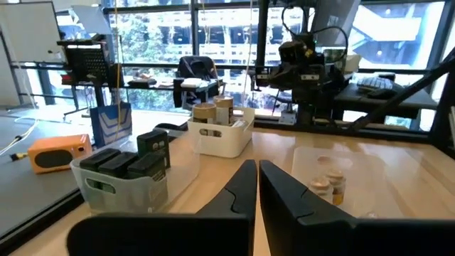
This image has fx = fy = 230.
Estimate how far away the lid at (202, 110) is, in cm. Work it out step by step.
True size ≈ 5.4 cm
Opposite edges: (193, 110), (215, 110)
Size in pixels = 215 - 193 = 22 px
Depth = focal length × true size / size in pixels = 230 × 5.4 / 22 = 56.5 cm
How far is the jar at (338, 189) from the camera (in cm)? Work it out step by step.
True size ≈ 5.4 cm
Opposite edges: (334, 170), (341, 203)
Size in pixels = √((341 - 334)² + (203 - 170)²) = 34 px
Depth = focal length × true size / size in pixels = 230 × 5.4 / 34 = 36.5 cm
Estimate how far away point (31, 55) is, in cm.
336.1
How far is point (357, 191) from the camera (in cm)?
41.9
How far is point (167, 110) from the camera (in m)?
3.491
